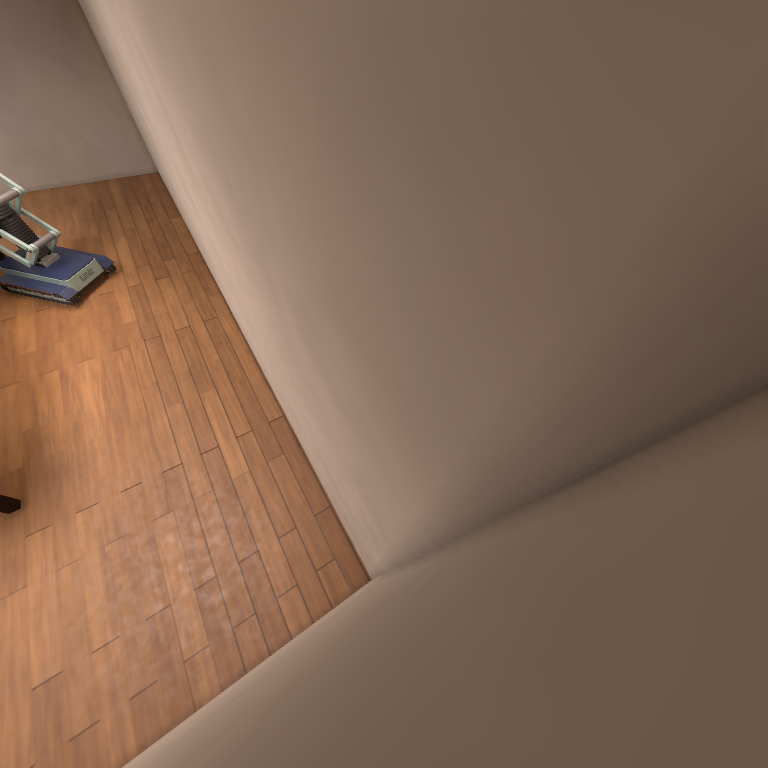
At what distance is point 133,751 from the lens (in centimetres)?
124.7

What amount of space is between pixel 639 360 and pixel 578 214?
4.6cm

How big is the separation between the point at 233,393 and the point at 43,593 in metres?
1.318

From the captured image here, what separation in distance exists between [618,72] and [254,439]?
7.182 feet

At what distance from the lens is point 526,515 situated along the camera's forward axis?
130 mm

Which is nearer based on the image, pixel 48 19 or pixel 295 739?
pixel 295 739

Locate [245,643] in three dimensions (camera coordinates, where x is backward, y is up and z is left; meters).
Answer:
(-1.456, -1.231, 0.657)

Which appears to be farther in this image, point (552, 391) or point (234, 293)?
point (234, 293)

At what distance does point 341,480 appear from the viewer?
887 millimetres

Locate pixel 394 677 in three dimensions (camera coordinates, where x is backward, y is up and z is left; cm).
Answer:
(-6.0, -5.8, -0.2)

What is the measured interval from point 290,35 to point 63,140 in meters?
5.119

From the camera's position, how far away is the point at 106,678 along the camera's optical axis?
1.356 meters

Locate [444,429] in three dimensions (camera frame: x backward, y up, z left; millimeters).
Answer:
(-212, -31, -42)

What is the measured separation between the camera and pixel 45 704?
129.9cm

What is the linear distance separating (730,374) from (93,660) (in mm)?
2283

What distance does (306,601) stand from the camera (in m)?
1.564

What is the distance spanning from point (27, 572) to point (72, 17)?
14.853 feet

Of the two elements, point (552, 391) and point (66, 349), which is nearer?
point (552, 391)

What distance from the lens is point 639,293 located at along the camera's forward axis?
8.3 cm

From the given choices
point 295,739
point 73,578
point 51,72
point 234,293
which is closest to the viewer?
point 295,739

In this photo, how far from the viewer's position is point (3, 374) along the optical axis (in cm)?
213.0

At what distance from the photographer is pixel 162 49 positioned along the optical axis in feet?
1.592

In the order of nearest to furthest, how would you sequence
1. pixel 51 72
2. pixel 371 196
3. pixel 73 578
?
pixel 371 196 → pixel 73 578 → pixel 51 72
